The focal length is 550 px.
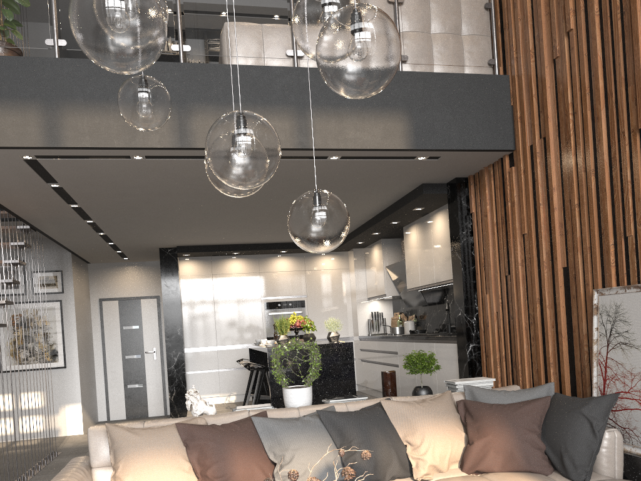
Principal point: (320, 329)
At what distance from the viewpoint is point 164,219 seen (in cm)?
614

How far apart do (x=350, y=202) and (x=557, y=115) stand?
7.98 feet

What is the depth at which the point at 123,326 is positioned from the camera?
30.3ft

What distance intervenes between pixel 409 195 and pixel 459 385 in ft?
7.75

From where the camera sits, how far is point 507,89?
4.40 meters

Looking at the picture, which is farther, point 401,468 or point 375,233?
point 375,233

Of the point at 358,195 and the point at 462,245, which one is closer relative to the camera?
the point at 462,245

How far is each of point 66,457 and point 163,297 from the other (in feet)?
8.69

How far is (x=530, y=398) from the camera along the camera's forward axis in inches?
141

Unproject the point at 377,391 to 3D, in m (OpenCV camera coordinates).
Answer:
(0.83, 0.91, 8.05)

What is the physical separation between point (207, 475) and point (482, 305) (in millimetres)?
3146

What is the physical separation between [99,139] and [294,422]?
2.33m

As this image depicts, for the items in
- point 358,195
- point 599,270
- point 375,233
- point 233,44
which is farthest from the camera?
point 375,233

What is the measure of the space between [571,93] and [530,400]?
83.0 inches

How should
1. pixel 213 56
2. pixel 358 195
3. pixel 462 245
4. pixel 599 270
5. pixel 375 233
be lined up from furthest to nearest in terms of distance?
1. pixel 213 56
2. pixel 375 233
3. pixel 358 195
4. pixel 462 245
5. pixel 599 270

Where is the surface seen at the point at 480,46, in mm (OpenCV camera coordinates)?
(1294, -2290, 4434)

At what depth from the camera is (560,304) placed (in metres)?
3.94

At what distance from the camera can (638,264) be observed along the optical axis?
3274mm

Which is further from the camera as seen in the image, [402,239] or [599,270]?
[402,239]

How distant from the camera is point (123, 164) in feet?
13.5

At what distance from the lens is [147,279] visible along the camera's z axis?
9358 millimetres

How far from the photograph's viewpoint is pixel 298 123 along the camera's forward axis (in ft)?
13.2

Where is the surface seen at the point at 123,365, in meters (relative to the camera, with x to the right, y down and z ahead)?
(-3.32, 0.60, 9.24)
